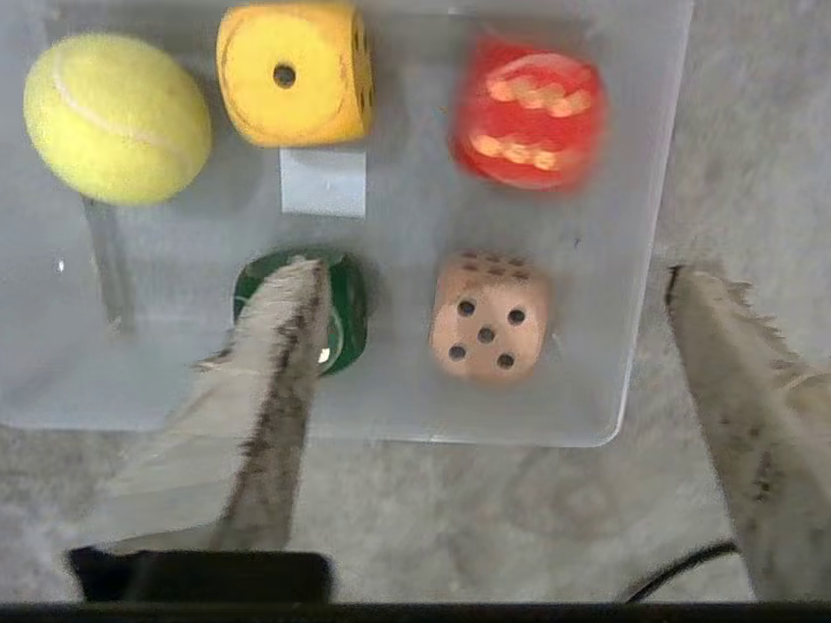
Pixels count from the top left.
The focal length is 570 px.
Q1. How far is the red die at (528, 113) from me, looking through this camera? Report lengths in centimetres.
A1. approx. 22.4 centimetres

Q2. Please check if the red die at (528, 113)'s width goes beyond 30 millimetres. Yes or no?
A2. yes

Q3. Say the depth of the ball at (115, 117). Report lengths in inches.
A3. approx. 8.7 inches

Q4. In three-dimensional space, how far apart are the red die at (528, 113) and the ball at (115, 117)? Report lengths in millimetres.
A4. approx. 161 millimetres

